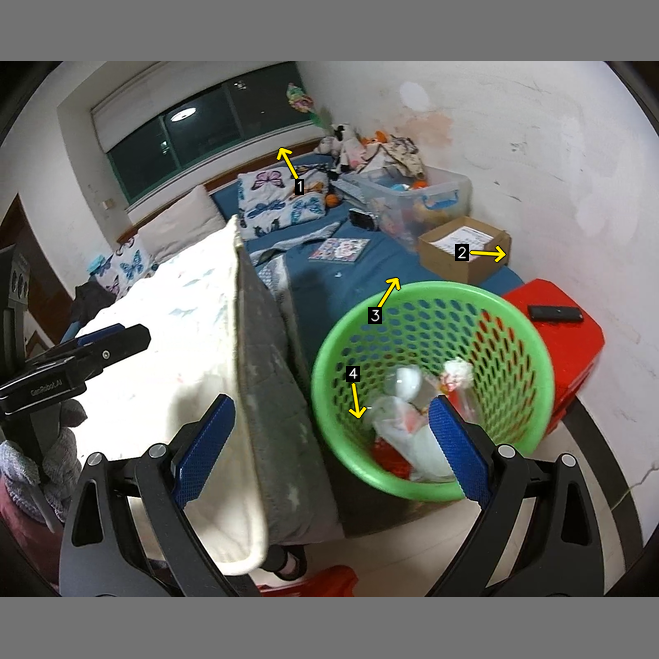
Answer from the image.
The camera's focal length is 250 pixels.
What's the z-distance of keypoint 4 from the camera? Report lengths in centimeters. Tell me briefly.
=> Around 36 cm.
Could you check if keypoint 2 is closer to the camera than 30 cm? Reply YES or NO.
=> NO.
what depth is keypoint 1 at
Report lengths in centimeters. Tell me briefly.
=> Maybe 184 cm.
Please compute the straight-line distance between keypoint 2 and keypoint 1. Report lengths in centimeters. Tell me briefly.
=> Just about 206 cm.
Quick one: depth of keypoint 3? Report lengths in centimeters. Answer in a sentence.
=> It's about 79 cm away.
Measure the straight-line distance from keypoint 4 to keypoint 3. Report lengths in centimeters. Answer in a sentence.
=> I get 54 cm.
